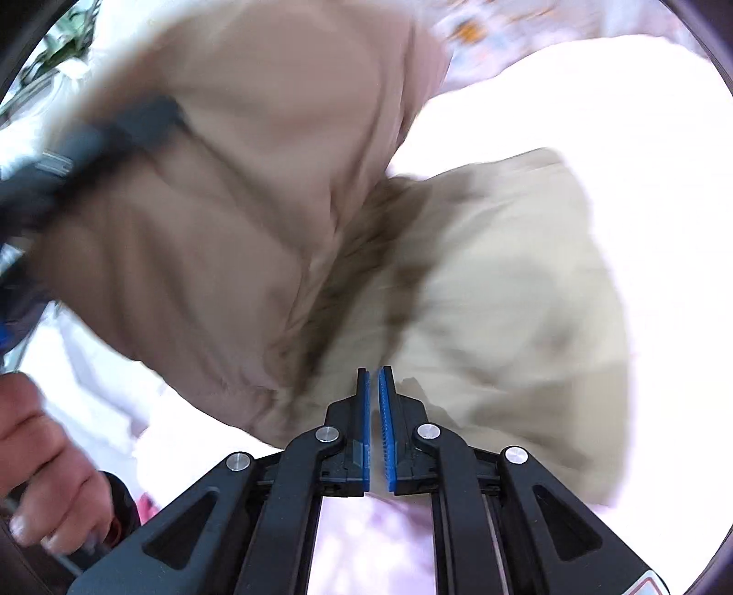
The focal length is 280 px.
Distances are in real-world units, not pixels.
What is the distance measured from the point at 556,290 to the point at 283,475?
16.2 cm

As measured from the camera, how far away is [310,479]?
6.0cm

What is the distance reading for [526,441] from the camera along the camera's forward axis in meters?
0.116

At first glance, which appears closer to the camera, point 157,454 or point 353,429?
point 353,429

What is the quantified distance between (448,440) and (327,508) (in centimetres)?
15.5

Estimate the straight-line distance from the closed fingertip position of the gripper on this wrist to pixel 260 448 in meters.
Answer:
0.196

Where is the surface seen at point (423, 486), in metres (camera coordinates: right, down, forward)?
(0.015, 0.049, 0.065)

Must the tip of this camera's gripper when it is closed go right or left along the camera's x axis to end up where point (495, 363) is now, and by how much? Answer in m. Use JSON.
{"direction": "right", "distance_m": 0.069}

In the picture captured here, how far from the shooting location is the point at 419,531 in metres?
0.127

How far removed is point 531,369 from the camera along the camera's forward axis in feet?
0.429

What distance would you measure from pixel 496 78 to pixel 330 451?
733 millimetres

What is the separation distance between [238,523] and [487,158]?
1.363 ft

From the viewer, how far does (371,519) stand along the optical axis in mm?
147

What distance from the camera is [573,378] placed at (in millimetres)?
115

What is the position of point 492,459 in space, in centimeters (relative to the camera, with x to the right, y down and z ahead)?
(3.6, 4.5, 6.9)

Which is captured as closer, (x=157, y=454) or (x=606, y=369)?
(x=606, y=369)

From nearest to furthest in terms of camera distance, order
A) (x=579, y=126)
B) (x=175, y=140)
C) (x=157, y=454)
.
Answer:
(x=175, y=140) → (x=579, y=126) → (x=157, y=454)

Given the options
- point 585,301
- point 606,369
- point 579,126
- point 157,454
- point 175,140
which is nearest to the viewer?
point 175,140

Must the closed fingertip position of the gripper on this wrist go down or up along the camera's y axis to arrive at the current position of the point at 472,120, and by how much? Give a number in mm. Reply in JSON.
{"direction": "up", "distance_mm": 360}

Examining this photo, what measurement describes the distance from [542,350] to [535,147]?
0.285m

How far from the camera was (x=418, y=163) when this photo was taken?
0.424m

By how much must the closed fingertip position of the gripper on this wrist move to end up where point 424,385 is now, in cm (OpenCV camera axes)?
(3.1, 0.9, 2.8)

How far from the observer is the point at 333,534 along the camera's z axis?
0.490 ft

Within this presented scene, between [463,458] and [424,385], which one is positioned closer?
[463,458]

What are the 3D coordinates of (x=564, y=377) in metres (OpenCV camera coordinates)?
(0.102, 0.037, 0.118)

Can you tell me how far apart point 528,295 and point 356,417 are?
0.121 m

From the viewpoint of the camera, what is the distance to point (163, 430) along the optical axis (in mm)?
437
